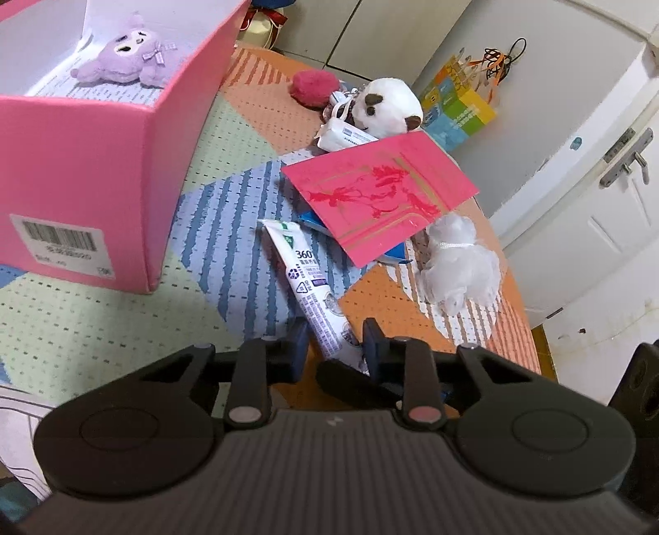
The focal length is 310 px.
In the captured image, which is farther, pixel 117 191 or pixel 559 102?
pixel 559 102

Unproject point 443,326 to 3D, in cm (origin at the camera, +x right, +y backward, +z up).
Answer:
(8.6, -22.5, -5.6)

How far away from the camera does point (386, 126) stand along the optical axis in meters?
0.274

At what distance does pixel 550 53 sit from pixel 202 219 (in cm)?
87.2

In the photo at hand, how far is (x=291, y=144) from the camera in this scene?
267mm

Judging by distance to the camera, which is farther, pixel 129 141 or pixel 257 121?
pixel 257 121

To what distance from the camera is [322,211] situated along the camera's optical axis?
0.652 ft

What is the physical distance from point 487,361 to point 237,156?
0.727 ft

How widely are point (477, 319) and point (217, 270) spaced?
216mm

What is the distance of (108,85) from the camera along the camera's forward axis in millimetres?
200

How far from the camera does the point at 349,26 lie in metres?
0.798

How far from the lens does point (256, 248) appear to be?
0.188 meters

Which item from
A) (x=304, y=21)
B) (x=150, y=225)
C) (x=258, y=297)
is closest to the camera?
(x=150, y=225)

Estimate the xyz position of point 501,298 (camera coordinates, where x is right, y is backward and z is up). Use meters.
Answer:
(0.179, -0.289, -0.047)

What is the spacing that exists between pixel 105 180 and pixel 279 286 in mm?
121

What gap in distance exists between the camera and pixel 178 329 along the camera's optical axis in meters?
0.137

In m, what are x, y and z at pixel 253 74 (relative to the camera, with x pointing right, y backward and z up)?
(-0.099, -0.326, 0.222)

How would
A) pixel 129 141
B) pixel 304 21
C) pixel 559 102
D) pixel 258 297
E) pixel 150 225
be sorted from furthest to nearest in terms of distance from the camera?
pixel 304 21
pixel 559 102
pixel 258 297
pixel 150 225
pixel 129 141

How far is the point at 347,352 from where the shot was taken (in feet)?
0.499

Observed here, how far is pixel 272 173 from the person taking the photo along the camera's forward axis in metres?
0.235

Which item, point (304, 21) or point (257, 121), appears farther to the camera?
point (304, 21)

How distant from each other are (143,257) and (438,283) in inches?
7.61

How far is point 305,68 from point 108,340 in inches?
18.03
